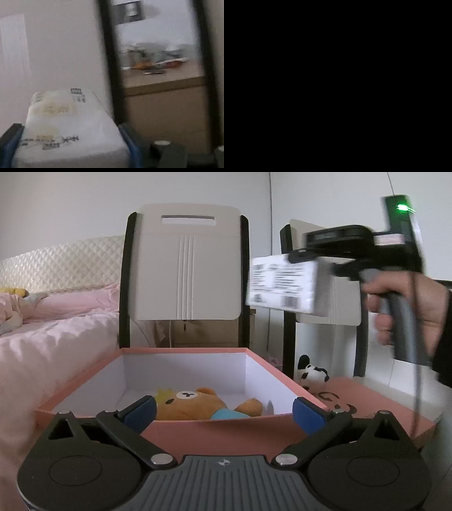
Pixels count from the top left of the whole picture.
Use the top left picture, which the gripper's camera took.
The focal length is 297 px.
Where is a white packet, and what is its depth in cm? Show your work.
Location: (71, 133)
Opposite edges: (18, 146), (128, 157)
Span in pixels = sqrt((128 - 18)^2 + (157 - 146)^2) = 111 px
True span ≈ 4.1 cm
Depth = focal length * true span / span in pixels = 297 * 4.1 / 111 = 11.0 cm
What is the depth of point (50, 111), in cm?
13.4
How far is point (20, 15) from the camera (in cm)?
47.9
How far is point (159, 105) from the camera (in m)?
0.848
